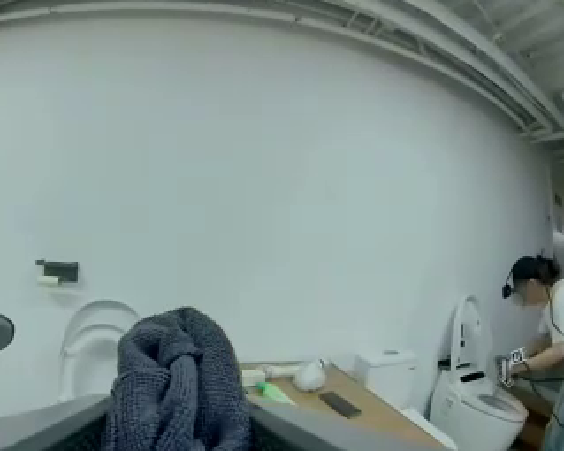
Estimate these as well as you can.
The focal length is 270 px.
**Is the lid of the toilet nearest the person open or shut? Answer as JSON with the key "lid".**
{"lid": "open"}

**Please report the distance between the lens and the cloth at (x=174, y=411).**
About 0.07 m.

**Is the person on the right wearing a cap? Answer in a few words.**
Yes, a dark cap.

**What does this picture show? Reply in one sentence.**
A gripper holds a bunched dark blue-grey cloth in a white-walled room with toilets, a brown table with a few items on it, and a person working at the right.

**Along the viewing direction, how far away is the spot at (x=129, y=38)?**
About 1.07 m.

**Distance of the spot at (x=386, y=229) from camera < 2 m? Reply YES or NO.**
YES.

